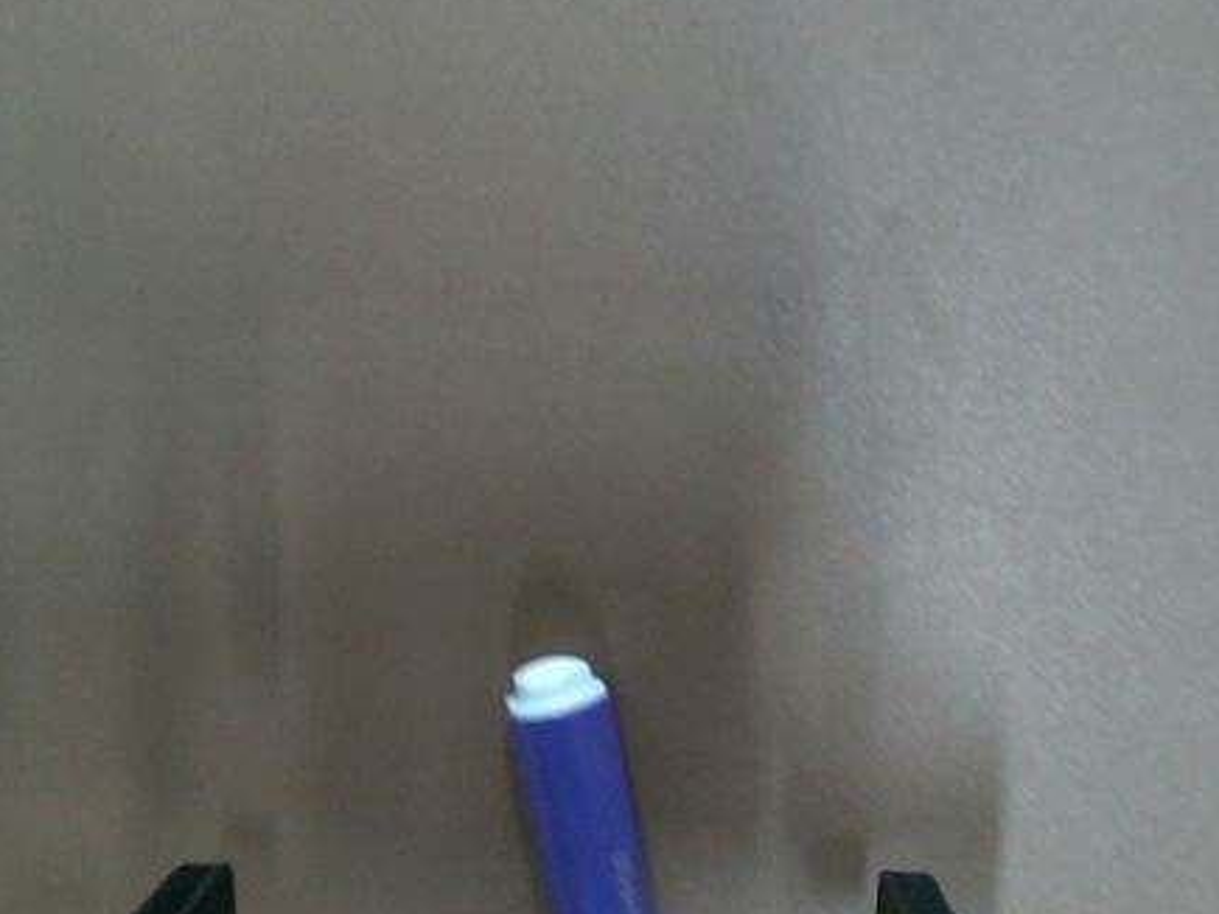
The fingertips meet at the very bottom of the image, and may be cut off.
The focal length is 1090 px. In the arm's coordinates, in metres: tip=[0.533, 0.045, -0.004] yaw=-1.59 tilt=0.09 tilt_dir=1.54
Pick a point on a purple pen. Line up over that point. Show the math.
Purple pen: pixel (559, 710)
Going straight down, the gripper lands at: (559, 896)
Error right in the image ~ 0.000 m
Error up in the image ~ 0.029 m
Image right, in the arm's axes = (cos(yaw), sin(yaw)) = (cos(-1.59), sin(-1.59)) = (-0.019, -1.000)
Image up, in the arm's axes = (-sin(yaw), cos(yaw)) = (1.000, -0.019)
Move = error right * image right + error up * image up = 0.000 * (-0.019, -1.000) + 0.029 * (1.000, -0.019) = (0.029, -0.001) m
New position = tip + move = (0.533, 0.045) + (0.029, -0.001) = (0.562, 0.044) m
Length of the move = sqrt(0.029**2 + (-0.001)**2) = 0.029 m
Lined up before moving (within 0.02 m)? 0.029 >= 0.02, so no
